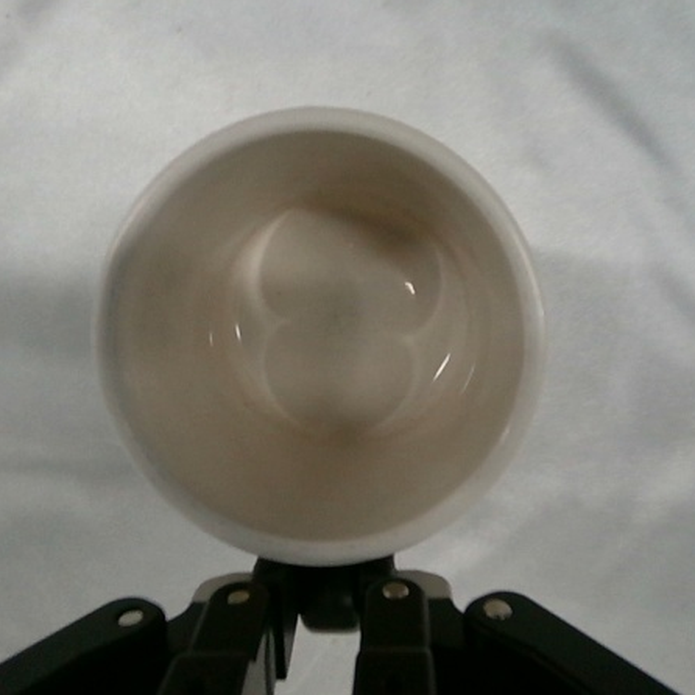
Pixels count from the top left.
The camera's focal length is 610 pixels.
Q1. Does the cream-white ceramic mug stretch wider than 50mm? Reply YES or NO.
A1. YES.

